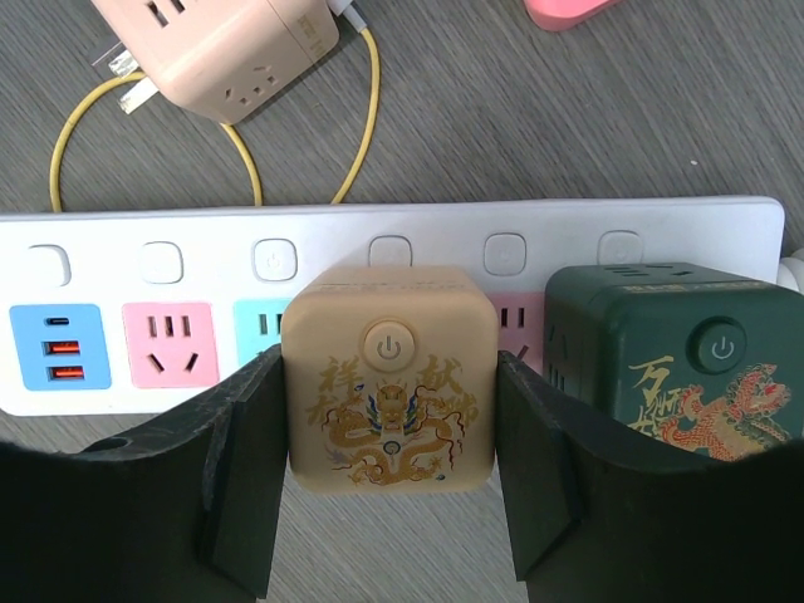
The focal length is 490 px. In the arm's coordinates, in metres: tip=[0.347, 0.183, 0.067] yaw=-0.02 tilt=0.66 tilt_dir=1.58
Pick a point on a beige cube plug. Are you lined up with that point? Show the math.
Beige cube plug: pixel (387, 390)
Going straight down, the gripper lands at: (394, 360)
Error right in the image ≈ -0.001 m
Error up in the image ≈ 0.001 m
Image right, in the arm's axes = (cos(yaw), sin(yaw)) = (cos(-0.02), sin(-0.02)) = (1.000, -0.020)
Image up, in the arm's axes = (-sin(yaw), cos(yaw)) = (0.020, 1.000)
Move = error right * image right + error up * image up = -0.001 * (1.000, -0.020) + 0.001 * (0.020, 1.000) = (-0.001, 0.001) m
Goal = tip + move = (0.347, 0.183) + (-0.001, 0.001) = (0.346, 0.184) m
Distance to move = sqrt((-0.001)^2 + 0.001^2) = 0.001 m
Lined up (within 0.02 m)? 0.001 < 0.02, so yes
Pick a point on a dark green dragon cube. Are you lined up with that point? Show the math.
Dark green dragon cube: pixel (679, 352)
Going straight down, the gripper lands at: (394, 360)
Error right in the image ≈ 0.072 m
Error up in the image ≈ 0.011 m
Image right, in the arm's axes = (cos(yaw), sin(yaw)) = (cos(-0.02), sin(-0.02)) = (1.000, -0.020)
Image up, in the arm's axes = (-sin(yaw), cos(yaw)) = (0.020, 1.000)
Move = error right * image right + error up * image up = 0.072 * (1.000, -0.020) + 0.011 * (0.020, 1.000) = (0.072, 0.010) m
Goal = tip + move = (0.347, 0.183) + (0.072, 0.010) = (0.419, 0.193) m
Distance to move = sqrt(0.072^2 + 0.010^2) = 0.073 m
Lined up (within 0.02 m)? 0.073 >= 0.02, so no
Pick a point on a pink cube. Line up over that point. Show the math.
Pink cube: pixel (214, 50)
Going straight down, the gripper lands at: (394, 360)
Error right in the image ≈ -0.053 m
Error up in the image ≈ 0.090 m
Image right, in the arm's axes = (cos(yaw), sin(yaw)) = (cos(-0.02), sin(-0.02)) = (1.000, -0.020)
Image up, in the arm's axes = (-sin(yaw), cos(yaw)) = (0.020, 1.000)
Move = error right * image right + error up * image up = -0.053 * (1.000, -0.020) + 0.090 * (0.020, 1.000) = (-0.051, 0.091) m
Goal = tip + move = (0.347, 0.183) + (-0.051, 0.091) = (0.296, 0.274) m
Distance to move = sqrt((-0.051)^2 + 0.091^2) = 0.104 m
Lined up to begin with (within 0.02 m)? 0.104 >= 0.02, so no
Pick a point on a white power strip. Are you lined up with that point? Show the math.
White power strip: pixel (189, 251)
Going straight down, the gripper lands at: (394, 360)
Error right in the image ≈ -0.076 m
Error up in the image ≈ 0.028 m
Image right, in the arm's axes = (cos(yaw), sin(yaw)) = (cos(-0.02), sin(-0.02)) = (1.000, -0.020)
Image up, in the arm's axes = (-sin(yaw), cos(yaw)) = (0.020, 1.000)
Move = error right * image right + error up * image up = -0.076 * (1.000, -0.020) + 0.028 * (0.020, 1.000) = (-0.075, 0.030) m
Goal = tip + move = (0.347, 0.183) + (-0.075, 0.030) = (0.272, 0.213) m
Distance to move = sqrt((-0.075)^2 + 0.030^2) = 0.081 m
Lined up (within 0.02 m)? 0.081 >= 0.02, so no
